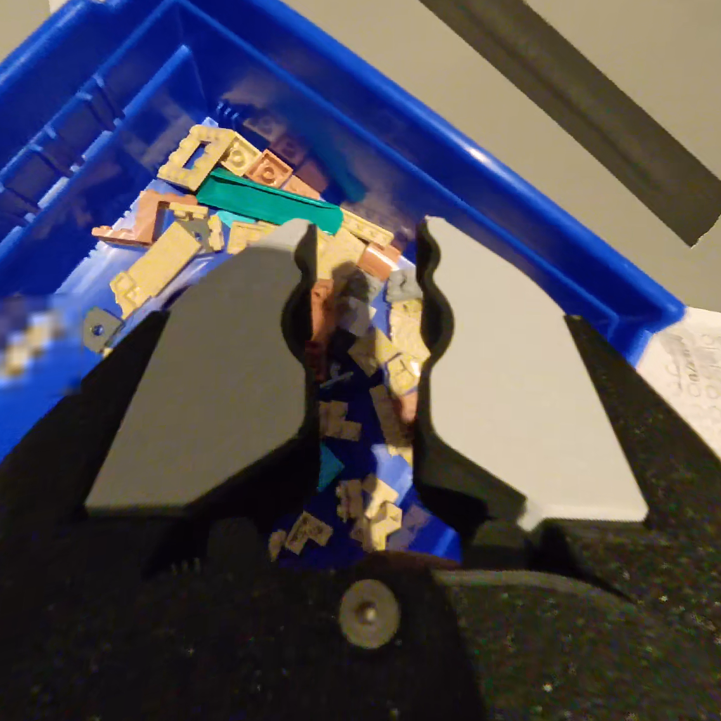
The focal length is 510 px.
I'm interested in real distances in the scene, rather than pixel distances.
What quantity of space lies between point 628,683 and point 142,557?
5.0 centimetres

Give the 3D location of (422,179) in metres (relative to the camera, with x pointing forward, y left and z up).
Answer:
(0.177, -0.023, 0.068)

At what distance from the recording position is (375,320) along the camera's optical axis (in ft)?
0.820

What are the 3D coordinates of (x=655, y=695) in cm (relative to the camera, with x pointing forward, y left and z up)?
(5.1, -2.6, -2.8)

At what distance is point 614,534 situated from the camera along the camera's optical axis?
6.6 cm

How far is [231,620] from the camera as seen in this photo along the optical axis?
0.055 metres

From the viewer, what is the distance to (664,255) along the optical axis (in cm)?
27.9

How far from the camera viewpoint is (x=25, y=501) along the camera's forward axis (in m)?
0.068

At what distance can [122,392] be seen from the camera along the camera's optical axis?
0.080 metres

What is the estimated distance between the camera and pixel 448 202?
0.180 metres

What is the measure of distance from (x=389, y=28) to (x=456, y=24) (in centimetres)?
3.9

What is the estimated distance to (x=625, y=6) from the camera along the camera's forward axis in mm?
270

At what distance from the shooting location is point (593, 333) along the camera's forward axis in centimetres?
9.1

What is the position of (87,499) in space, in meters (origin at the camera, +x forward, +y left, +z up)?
(0.068, 0.033, -0.016)
